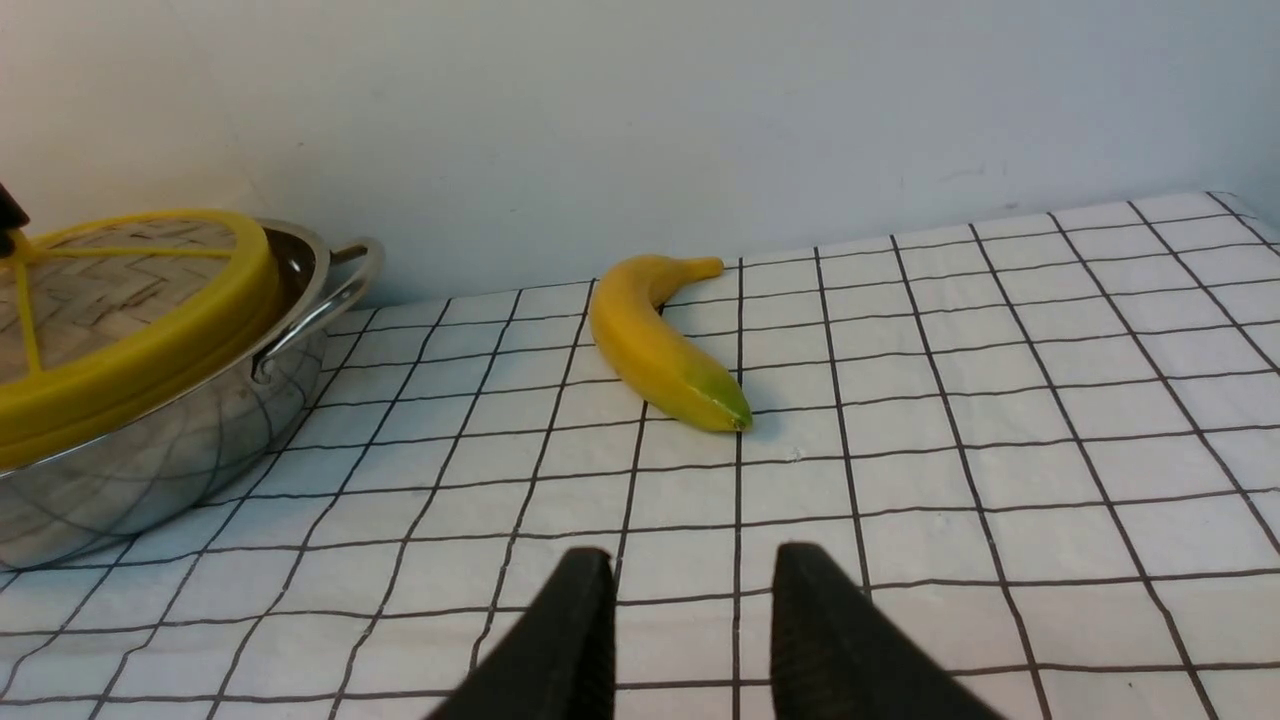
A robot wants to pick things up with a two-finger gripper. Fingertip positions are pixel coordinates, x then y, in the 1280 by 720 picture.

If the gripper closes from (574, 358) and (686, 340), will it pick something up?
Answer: Yes

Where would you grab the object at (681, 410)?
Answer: [[589, 400], [703, 338]]

